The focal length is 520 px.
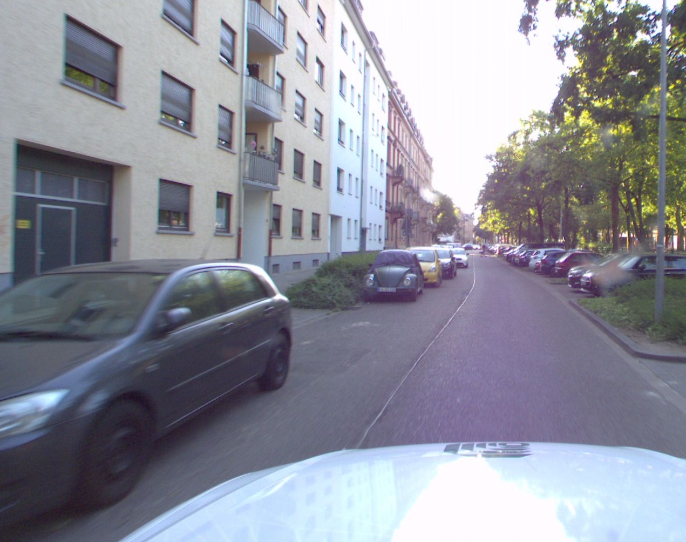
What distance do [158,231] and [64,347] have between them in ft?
38.0

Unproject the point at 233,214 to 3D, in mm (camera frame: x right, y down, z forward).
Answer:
(-3366, -1922, 19205)

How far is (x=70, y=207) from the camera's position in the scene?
1278 centimetres

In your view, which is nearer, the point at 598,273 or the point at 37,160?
the point at 37,160

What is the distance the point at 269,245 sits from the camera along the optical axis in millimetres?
22428

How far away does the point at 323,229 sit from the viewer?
30466mm

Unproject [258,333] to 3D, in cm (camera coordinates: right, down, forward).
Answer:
(-74, 60, 561)

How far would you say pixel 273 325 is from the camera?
19.7 feet

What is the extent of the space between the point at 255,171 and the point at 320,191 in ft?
31.2

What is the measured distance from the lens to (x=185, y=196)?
53.4 ft

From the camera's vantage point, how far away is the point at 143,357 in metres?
4.02

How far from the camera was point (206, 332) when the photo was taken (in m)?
4.79

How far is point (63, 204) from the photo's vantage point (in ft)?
41.4

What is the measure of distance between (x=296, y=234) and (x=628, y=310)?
18723 mm

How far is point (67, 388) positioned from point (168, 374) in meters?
0.82

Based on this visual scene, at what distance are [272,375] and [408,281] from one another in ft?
30.0

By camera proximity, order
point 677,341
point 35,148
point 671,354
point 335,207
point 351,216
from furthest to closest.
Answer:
1. point 351,216
2. point 335,207
3. point 35,148
4. point 677,341
5. point 671,354

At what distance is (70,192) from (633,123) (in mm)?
12533

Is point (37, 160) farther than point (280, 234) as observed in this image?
No

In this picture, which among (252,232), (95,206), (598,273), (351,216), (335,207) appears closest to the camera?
(95,206)

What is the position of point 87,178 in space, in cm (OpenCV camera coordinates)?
(-521, -203, 1306)

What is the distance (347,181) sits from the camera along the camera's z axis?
35.1 meters

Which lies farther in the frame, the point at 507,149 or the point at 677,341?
the point at 507,149
